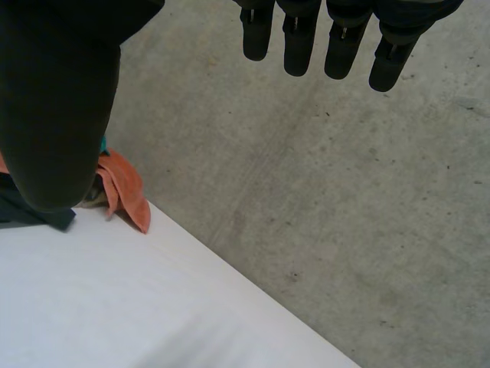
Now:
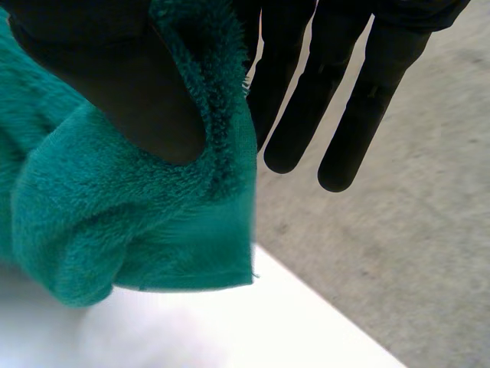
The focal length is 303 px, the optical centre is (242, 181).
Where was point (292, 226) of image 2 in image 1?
[303, 274]
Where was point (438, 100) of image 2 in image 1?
[439, 145]
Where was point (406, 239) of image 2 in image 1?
[423, 284]
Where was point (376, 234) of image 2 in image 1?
[391, 280]
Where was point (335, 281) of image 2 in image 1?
[353, 332]
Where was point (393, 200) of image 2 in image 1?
[406, 243]
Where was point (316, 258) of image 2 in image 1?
[331, 307]
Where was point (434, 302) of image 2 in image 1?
[461, 352]
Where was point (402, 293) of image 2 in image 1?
[425, 342]
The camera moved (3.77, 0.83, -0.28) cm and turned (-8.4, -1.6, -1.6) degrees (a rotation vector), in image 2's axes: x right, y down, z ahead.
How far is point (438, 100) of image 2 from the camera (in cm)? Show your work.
Same point in image 1: (439, 145)
Lens distortion: small
Corrected for the turn = (439, 145) rotated by (8.4, 1.6, 1.6) degrees = (459, 104)
Parallax in x = 459 − 438 = 21 px
Pixels from centre = 459 − 242 = 217 px
Depth = (focal length × move right − pixels from centre × move ahead) / parallax = (303 × 3.77 − 217 × (-0.28)) / 21 = (1142.31 − (-60.76)) / 21 = 1203.07 / 21 = 57.3 cm
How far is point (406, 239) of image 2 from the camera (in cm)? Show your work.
Same point in image 1: (423, 284)
Lens distortion: small
Corrected for the turn = (423, 284) rotated by (8.4, 1.6, 1.6) degrees = (425, 243)
Parallax in x = 425 − 406 = 19 px
Pixels from centre = 425 − 242 = 183 px
Depth = (focal length × move right − pixels from centre × move ahead) / parallax = (303 × 3.77 − 183 × (-0.28)) / 19 = (1142.31 − (-51.24)) / 19 = 1193.55 / 19 = 62.8 cm
